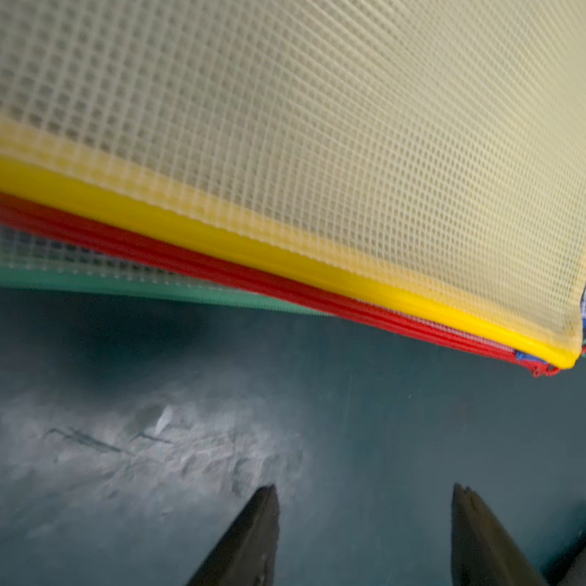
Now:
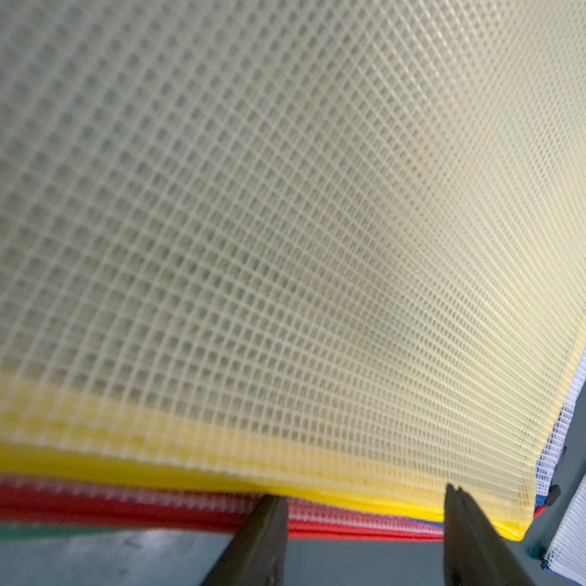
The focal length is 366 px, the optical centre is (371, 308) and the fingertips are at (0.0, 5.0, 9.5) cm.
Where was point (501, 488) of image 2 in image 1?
[540, 317]
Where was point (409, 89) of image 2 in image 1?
out of view
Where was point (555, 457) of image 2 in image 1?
out of view
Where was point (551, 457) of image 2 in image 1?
out of view
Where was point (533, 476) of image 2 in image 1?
[580, 307]
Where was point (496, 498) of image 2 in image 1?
[535, 324]
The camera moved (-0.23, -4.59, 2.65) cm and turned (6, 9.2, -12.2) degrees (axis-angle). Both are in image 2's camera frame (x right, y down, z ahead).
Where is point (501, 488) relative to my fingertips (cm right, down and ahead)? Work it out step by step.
Same point in image 1: (540, 317)
Lens distortion: small, but non-square pixels can throw off triangulation
Depth ≈ 17.1 cm
Right of the camera ≈ 6.1 cm
Down from the camera ≈ 7.9 cm
Offset = (right, down, depth) - fingertips = (6.1, 7.9, 17.1) - (0.0, 5.0, 9.5) = (6.1, 2.9, 7.6) cm
Would closing now pinch that exact spot? no
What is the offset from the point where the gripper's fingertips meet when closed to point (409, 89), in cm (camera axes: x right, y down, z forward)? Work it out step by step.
Same point in image 1: out of view, so can't triangulate
Depth ≈ 8.7 cm
Right of the camera ≈ 0.9 cm
Down from the camera ≈ -4.9 cm
Offset = (right, down, depth) - fingertips = (0.9, -4.9, 8.7) - (0.0, 5.0, 9.5) = (0.9, -9.9, -0.8) cm
Would closing now pinch that exact spot? no
